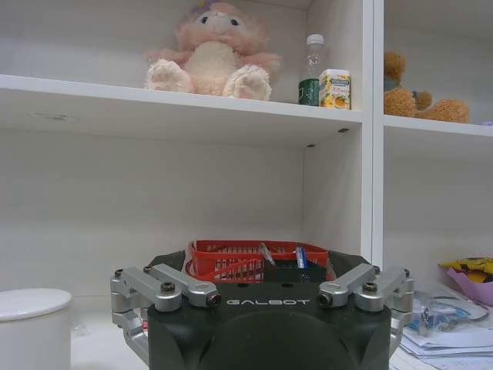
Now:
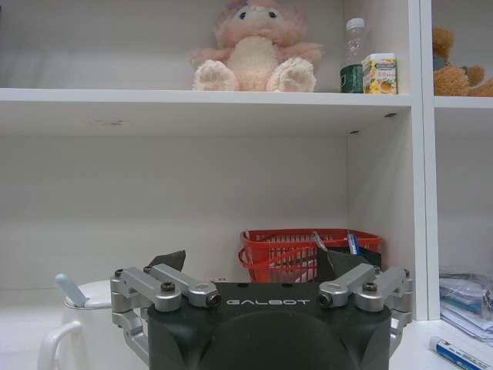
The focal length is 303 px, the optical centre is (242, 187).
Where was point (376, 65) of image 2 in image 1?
[331, 80]
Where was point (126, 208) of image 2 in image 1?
[67, 211]
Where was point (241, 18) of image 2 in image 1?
[203, 22]
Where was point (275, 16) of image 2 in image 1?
[237, 24]
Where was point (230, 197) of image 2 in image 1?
[182, 205]
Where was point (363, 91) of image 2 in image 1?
[319, 104]
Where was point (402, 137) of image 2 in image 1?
[353, 153]
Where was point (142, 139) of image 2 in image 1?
[91, 138]
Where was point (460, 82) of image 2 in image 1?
[408, 104]
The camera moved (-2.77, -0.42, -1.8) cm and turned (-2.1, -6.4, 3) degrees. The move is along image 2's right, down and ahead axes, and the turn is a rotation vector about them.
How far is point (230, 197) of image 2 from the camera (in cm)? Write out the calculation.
In image 1: (182, 205)
Lens distortion: small
Corrected for the turn = (182, 205) rotated by (2.1, 6.4, -3) degrees = (217, 196)
Shift in x = 217 - 230 = -13 px
Pixels from centre = 217 - 242 = -25 px
Depth = (focal length * move right - pixels from centre * move ahead) / shift = (303 * (-2.77) - (-25) * (-1.8)) / (-13) = (-839.31 - 45) / (-13) = -884.31 / (-13) = 68.0 cm
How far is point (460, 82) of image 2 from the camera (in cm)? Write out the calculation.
In image 1: (408, 104)
Lens distortion: small
Corrected for the turn = (408, 104) rotated by (2.1, 6.4, -3) degrees = (452, 75)
Shift in x = 452 - 460 = -8 px, too small to triangulate
Depth by eye ~ 47.7 cm
